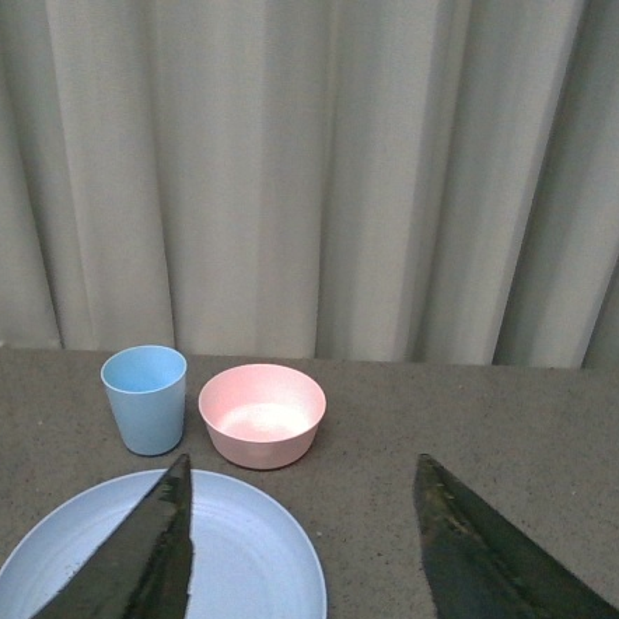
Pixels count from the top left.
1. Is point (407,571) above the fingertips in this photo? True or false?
false
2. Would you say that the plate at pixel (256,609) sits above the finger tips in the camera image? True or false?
false
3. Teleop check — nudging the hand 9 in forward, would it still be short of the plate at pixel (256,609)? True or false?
false
